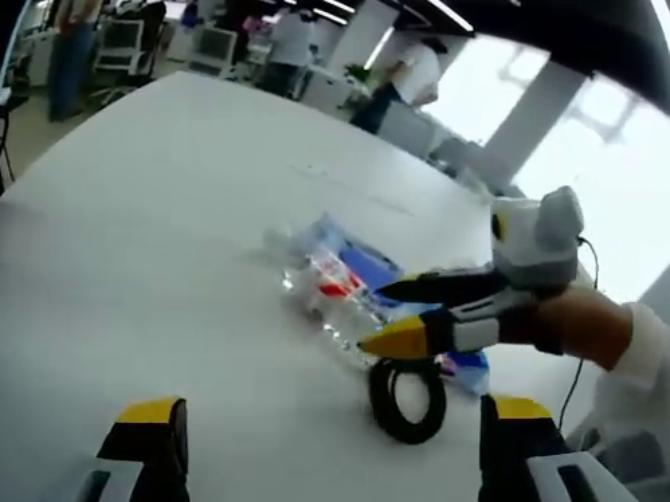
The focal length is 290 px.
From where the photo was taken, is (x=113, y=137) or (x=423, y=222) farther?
(x=423, y=222)

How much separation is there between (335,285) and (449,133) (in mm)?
3976

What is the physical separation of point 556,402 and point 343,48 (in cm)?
556.8

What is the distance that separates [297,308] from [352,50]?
550.6 cm

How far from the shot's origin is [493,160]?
2.378 meters

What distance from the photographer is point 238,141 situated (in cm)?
51.1

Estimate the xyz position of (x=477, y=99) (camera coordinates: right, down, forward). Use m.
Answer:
(1.900, -2.071, 3.100)

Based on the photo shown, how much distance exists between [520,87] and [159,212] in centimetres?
380.3

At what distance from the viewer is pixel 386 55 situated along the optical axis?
427.6cm

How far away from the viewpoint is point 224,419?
6.92 inches

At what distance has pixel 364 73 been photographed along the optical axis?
309.6 centimetres

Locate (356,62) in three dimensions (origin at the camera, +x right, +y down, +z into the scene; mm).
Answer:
(419, -3512, 4439)

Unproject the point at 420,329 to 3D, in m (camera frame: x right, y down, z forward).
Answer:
(0.058, 0.052, 0.181)

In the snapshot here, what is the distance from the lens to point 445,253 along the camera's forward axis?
1.914 feet

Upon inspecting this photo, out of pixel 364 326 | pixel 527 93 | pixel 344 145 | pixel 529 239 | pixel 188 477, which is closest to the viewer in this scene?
pixel 188 477

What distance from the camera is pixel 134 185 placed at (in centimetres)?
29.9

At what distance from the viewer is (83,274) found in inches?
7.43

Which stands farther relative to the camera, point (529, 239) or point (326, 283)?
point (326, 283)

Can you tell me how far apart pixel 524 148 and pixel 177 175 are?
3.222m

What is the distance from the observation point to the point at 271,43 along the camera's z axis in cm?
216.9

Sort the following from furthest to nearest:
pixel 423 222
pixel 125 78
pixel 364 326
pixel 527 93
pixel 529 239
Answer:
1. pixel 527 93
2. pixel 125 78
3. pixel 423 222
4. pixel 364 326
5. pixel 529 239

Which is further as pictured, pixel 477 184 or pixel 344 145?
pixel 477 184

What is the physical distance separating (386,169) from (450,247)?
1.022 feet
